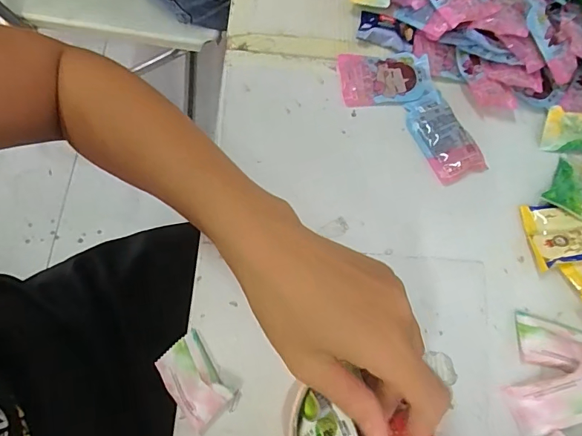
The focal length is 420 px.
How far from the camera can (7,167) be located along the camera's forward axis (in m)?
1.149

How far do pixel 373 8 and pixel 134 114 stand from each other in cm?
27.4

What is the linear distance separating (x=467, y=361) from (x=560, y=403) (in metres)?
0.066

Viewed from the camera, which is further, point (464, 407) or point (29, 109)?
point (464, 407)

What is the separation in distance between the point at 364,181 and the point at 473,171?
99mm

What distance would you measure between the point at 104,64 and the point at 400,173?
0.813 ft

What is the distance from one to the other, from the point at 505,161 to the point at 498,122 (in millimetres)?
40

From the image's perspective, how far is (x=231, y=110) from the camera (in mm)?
374

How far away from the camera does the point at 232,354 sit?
1.002 ft

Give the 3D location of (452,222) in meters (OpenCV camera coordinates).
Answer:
(0.137, 0.003, 0.358)

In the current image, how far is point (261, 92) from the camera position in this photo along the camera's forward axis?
0.385 meters

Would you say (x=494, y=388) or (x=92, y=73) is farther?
(x=494, y=388)

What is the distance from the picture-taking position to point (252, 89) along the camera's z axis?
385mm

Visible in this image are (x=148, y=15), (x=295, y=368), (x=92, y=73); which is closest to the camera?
(x=295, y=368)

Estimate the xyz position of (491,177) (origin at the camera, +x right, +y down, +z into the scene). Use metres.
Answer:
(0.179, -0.036, 0.378)

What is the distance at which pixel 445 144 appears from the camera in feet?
1.233

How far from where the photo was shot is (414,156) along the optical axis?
14.78 inches

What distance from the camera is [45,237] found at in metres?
1.113

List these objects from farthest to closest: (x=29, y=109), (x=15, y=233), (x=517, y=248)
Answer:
(x=15, y=233) > (x=517, y=248) > (x=29, y=109)

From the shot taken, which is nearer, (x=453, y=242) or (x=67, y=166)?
(x=453, y=242)

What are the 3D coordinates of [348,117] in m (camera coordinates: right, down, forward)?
(0.053, -0.092, 0.386)

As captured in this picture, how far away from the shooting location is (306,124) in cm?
38.1

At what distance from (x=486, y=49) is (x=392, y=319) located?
30.7 centimetres
